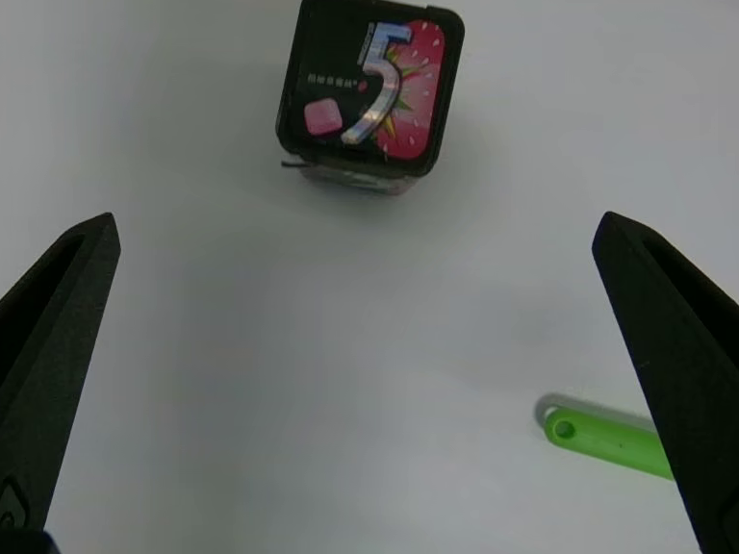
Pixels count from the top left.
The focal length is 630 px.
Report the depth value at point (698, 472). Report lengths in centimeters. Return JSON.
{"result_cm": 9}
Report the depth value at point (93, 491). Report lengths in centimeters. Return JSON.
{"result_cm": 24}
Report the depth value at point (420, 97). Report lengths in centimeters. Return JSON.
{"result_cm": 15}
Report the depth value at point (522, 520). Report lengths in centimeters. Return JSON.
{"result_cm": 25}
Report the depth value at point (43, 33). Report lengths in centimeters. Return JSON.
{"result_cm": 23}
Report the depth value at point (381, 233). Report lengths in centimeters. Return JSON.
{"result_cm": 24}
